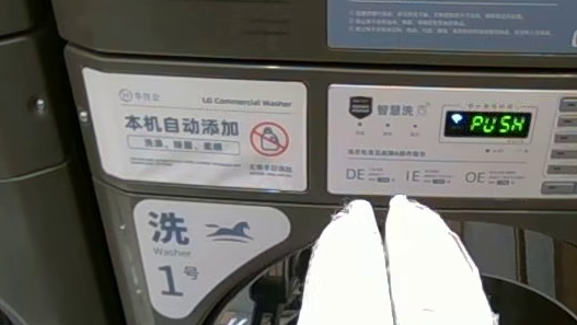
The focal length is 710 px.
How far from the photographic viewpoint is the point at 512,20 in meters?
0.54

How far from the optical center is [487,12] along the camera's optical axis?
0.54m

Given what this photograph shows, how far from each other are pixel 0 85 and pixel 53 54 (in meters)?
0.05

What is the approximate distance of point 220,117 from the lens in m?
0.61

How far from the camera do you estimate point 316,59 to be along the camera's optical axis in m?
0.57

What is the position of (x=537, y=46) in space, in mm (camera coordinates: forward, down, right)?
(549, -88, 190)

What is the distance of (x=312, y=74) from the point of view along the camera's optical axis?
57.9 centimetres

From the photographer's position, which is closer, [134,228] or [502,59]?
[502,59]

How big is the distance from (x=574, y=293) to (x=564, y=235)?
8.3cm

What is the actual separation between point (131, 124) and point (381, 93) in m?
0.21

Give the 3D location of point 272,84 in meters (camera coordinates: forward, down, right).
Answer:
(0.588, -0.061, -0.013)

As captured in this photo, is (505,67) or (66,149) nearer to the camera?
(505,67)

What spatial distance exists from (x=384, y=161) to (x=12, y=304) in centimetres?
44.6

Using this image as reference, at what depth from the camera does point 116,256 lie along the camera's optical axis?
0.73 metres

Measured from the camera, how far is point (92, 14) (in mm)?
585

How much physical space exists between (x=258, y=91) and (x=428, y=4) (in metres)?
0.15

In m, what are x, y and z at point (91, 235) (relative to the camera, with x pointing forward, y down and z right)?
(0.768, 0.079, -0.209)

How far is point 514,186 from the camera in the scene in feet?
2.03

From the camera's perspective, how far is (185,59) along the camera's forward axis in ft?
1.93

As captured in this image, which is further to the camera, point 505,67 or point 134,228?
point 134,228

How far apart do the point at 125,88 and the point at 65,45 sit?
2.61 inches
